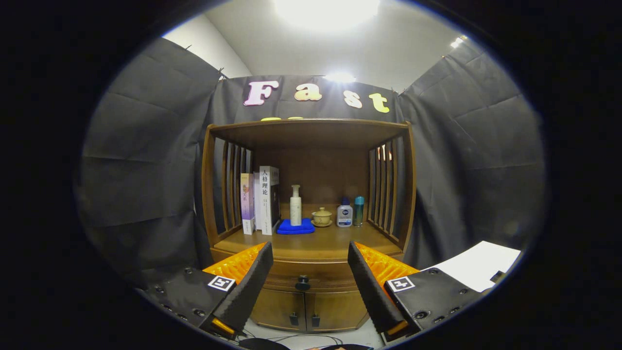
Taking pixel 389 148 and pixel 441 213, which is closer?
pixel 389 148

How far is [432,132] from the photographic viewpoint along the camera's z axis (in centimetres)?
91.1

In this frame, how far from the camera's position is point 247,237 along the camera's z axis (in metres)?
0.46

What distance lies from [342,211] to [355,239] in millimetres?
150

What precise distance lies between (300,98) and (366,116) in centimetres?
56.9

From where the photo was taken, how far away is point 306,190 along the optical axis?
69.4 centimetres

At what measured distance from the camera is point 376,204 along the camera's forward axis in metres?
0.58

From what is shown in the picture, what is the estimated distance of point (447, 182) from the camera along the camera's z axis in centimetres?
76.7

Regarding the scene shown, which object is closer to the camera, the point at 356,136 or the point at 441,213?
the point at 356,136

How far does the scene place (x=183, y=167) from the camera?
76.7cm

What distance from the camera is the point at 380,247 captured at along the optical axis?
399mm

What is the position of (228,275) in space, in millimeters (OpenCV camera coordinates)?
(-56, 71, 75)

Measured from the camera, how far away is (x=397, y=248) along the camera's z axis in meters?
0.37

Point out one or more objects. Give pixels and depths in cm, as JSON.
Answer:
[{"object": "brown wooden worktop", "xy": [320, 245], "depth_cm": 44.1}]

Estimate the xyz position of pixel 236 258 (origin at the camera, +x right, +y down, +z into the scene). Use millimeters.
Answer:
(-61, 69, 100)

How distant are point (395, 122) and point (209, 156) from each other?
1409 millimetres

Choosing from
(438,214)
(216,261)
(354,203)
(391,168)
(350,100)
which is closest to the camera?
(216,261)

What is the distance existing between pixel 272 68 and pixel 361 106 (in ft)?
5.48
